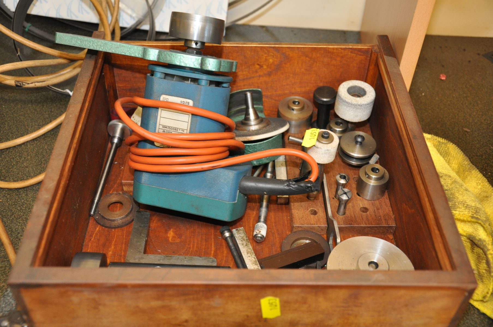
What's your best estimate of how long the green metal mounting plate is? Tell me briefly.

My estimate is 20.0 cm.

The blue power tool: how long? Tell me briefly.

23.4 cm or so.

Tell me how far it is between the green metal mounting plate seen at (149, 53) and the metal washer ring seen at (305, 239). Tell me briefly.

Close to 27.0 cm.

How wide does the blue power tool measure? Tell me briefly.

I'd say 13.3 cm.

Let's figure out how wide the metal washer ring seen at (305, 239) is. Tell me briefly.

5.1 cm, roughly.

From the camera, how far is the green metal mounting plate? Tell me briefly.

I'd estimate 73.7 cm.

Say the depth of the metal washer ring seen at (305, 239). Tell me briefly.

Looks like 76.5 cm.

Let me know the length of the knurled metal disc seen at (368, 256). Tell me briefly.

8.1 cm, roughly.

